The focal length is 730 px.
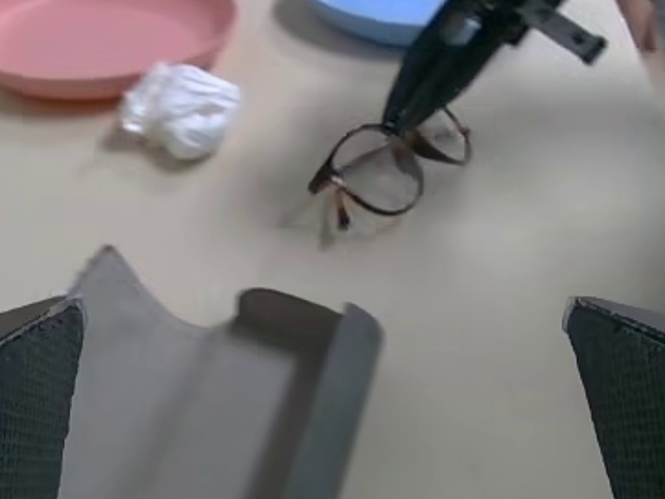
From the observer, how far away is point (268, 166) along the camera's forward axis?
0.382m

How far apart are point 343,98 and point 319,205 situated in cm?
10.9

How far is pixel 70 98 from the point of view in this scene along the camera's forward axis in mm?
416

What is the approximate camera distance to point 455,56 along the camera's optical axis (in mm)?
340

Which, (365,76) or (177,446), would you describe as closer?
(177,446)

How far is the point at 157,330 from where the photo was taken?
11.31 inches

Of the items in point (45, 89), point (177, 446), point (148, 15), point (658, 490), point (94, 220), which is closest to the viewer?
point (658, 490)

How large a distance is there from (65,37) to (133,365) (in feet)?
1.017

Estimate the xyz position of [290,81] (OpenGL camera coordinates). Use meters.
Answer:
(-0.027, 0.105, -0.455)

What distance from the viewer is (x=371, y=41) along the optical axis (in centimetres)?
50.3

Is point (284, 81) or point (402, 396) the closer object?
point (402, 396)

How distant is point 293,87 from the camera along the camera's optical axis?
451mm

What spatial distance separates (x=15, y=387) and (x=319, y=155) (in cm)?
32.6

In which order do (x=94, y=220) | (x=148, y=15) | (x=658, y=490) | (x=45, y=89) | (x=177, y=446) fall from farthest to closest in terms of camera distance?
(x=148, y=15) > (x=45, y=89) > (x=94, y=220) > (x=177, y=446) > (x=658, y=490)

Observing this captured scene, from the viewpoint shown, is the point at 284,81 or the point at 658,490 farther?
the point at 284,81

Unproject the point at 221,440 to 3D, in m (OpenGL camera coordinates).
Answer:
(-0.039, -0.067, -0.250)

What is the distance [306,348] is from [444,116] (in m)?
0.196

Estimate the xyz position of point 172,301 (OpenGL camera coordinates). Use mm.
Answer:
(-67, -22, -301)

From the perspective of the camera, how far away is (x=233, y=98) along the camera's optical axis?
0.393 m

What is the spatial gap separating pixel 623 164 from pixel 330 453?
0.821ft

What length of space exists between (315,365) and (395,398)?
3.2cm

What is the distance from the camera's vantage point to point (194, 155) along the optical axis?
1.236ft

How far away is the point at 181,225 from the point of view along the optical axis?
343mm
